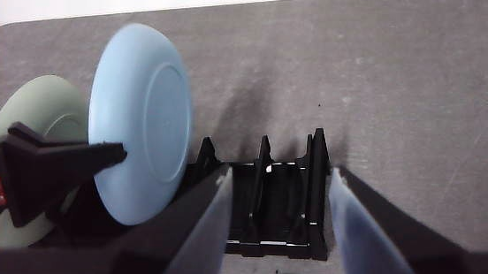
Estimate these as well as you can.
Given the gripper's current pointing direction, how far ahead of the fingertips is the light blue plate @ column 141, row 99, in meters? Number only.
0.211
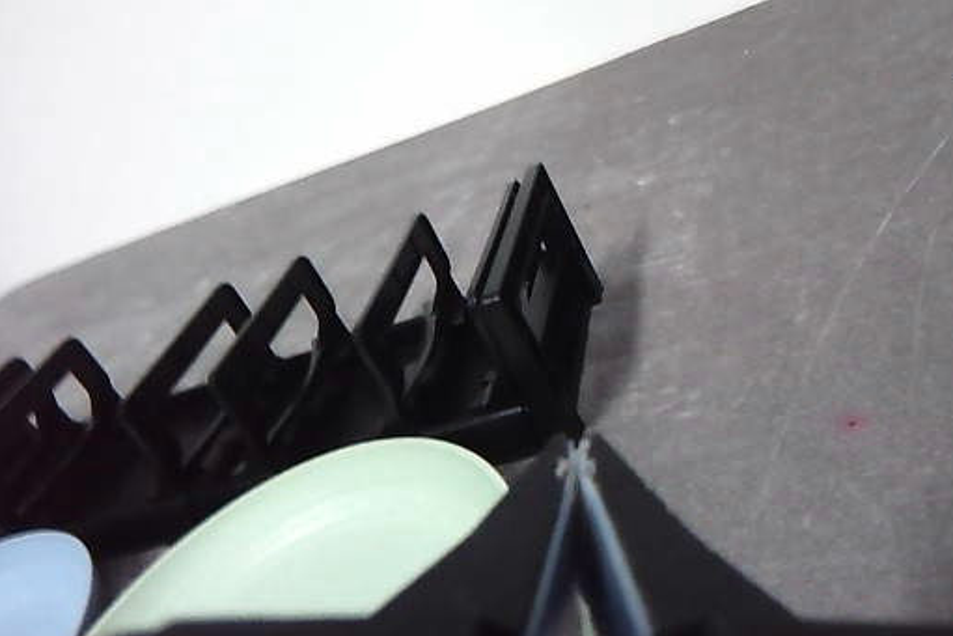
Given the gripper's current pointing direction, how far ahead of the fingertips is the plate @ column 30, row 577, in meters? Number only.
0.220
